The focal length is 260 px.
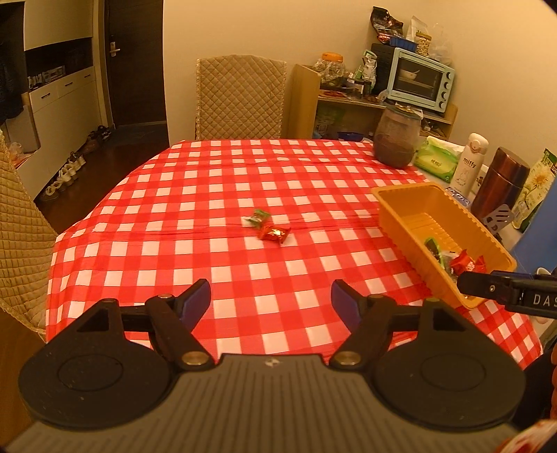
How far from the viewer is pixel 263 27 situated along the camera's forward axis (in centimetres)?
110.3

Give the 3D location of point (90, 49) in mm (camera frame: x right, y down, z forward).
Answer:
(-1998, -1884, 1871)

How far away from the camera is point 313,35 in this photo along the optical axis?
1159 millimetres

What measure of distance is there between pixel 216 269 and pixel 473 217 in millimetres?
495

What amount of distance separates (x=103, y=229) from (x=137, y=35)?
2877 mm

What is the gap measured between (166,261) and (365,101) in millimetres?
1163

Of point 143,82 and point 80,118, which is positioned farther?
point 143,82

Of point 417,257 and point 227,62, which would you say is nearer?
point 417,257

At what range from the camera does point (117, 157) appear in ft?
6.950

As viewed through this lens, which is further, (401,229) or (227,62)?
(227,62)

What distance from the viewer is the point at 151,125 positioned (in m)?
2.729

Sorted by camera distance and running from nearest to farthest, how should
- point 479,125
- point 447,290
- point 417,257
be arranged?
point 447,290 < point 417,257 < point 479,125

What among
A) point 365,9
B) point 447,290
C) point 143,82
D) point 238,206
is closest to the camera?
point 447,290

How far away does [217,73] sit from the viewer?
1.049m

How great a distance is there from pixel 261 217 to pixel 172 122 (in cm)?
122.4

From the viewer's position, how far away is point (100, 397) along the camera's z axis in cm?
3.8

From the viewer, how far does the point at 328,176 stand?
0.585 metres

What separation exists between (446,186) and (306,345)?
2.115 feet

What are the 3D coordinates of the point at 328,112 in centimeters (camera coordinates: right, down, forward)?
(34.3, -64.8, 144.8)

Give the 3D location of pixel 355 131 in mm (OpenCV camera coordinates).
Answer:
(535, -558, 1515)

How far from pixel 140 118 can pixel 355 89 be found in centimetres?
261.0

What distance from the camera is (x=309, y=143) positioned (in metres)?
0.732

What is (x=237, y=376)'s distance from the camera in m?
0.054
